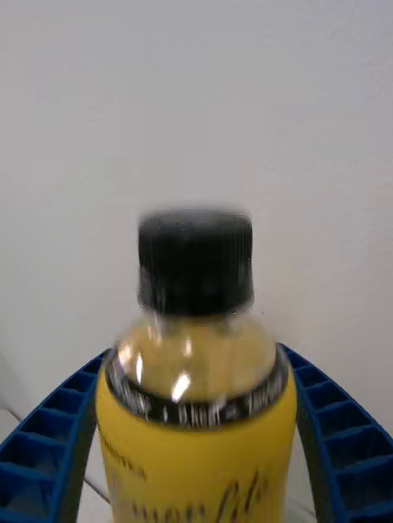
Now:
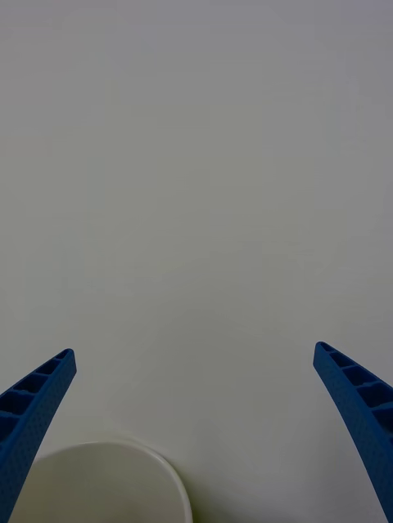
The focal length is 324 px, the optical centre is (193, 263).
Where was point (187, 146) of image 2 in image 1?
out of view
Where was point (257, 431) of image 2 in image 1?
out of view
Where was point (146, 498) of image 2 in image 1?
out of view
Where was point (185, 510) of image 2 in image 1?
out of view
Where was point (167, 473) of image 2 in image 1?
out of view
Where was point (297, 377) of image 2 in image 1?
out of view
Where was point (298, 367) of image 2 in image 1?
out of view
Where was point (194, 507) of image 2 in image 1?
out of view
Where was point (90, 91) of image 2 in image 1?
out of view
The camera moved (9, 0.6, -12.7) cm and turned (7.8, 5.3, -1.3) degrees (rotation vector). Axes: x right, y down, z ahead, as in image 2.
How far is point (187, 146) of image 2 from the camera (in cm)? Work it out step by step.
In image 1: out of view, so can't triangulate
Estimated depth: about 28.0 cm
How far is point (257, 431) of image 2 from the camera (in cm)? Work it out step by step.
In image 1: out of view, so can't triangulate
Estimated depth: about 26.6 cm
